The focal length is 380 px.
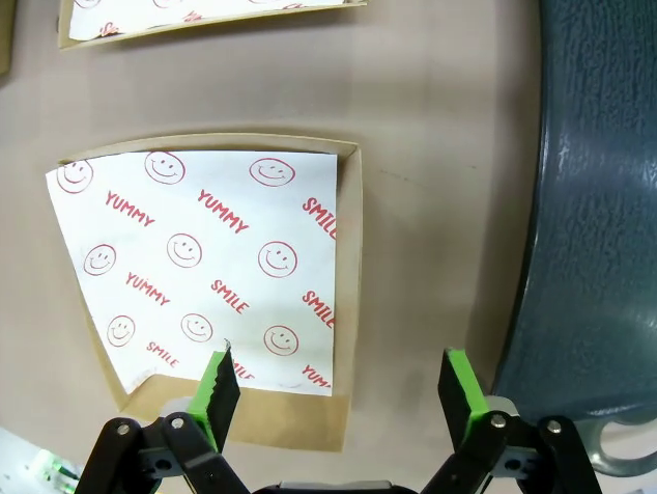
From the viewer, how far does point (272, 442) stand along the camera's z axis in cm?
17.3

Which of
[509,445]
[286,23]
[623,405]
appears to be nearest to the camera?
[509,445]

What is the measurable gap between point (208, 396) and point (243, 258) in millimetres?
76

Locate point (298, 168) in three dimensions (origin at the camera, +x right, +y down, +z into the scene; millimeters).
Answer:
(-11, -30, 143)

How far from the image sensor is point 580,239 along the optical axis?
0.478 ft

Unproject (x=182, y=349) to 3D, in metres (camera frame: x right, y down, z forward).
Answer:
(-0.081, 0.056, 0.193)

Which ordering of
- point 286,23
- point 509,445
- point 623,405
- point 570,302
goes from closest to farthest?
point 509,445 < point 286,23 < point 570,302 < point 623,405

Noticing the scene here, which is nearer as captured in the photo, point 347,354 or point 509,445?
point 509,445

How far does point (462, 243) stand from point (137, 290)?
0.157 m

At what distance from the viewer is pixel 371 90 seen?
0.142 m

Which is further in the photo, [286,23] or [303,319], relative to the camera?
[303,319]

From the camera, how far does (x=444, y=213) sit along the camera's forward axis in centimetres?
15.6

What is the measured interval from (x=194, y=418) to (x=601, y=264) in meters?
0.183

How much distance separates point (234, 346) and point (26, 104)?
188 mm

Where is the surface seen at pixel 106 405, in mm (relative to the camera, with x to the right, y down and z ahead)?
(-161, 113, 221)

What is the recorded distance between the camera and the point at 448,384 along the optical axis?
11.9cm

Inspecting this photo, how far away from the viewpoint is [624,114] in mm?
125

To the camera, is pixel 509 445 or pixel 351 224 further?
pixel 351 224

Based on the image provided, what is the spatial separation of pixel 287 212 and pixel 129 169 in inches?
2.78

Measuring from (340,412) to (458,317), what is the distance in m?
0.079

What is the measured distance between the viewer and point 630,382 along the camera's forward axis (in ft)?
0.557

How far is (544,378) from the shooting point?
0.172 metres

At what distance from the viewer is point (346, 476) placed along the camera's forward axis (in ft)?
0.710
